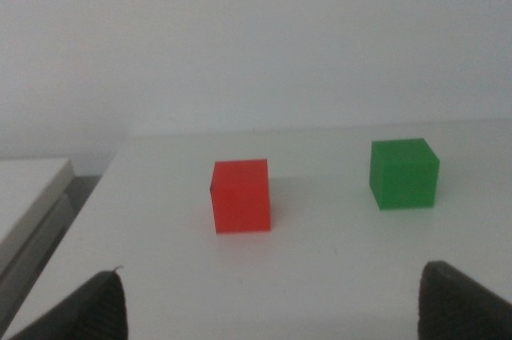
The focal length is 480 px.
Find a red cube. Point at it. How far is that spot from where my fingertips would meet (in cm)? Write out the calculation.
Where the fingertips would meet: at (276, 296), depth ~ 11.9 cm
Red cube: at (240, 197), depth ~ 42.5 cm
Forward = object depth - fingertip depth = 42.5 - 11.9 = 30.6 cm
Right of the fingertips ~ -2.3 cm
Down from the fingertips ~ -1.4 cm
Total distance = sqrt(forward**2 + right**2 + down**2) = sqrt(30.6**2 + (-2.3)**2 + (-1.4)**2) = 30.7 cm
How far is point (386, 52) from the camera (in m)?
0.584
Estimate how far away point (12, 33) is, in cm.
58.7
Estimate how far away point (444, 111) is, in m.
0.620
